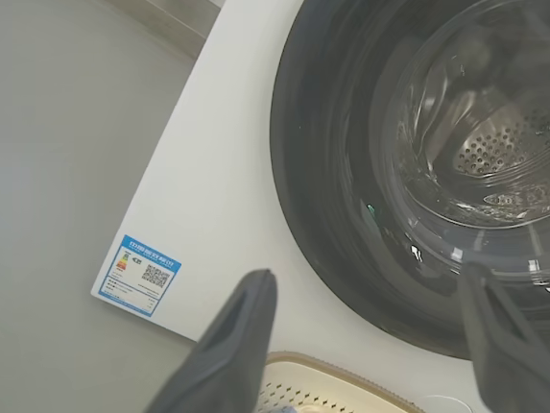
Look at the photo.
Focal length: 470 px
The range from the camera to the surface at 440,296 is 49 centimeters.
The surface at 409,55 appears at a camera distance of 39 centimeters.
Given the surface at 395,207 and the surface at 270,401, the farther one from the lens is the surface at 270,401.
